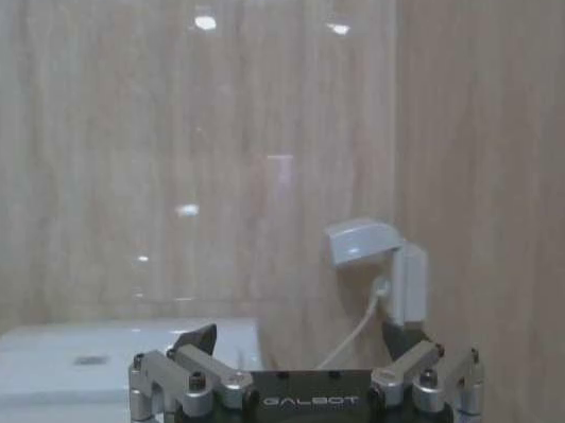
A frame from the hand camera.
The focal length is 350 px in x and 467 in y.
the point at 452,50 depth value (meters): 0.465
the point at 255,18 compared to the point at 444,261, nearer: point at 444,261
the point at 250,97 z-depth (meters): 0.672
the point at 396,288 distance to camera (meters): 0.524
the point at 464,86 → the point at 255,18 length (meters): 0.412
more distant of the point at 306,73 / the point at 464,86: point at 306,73
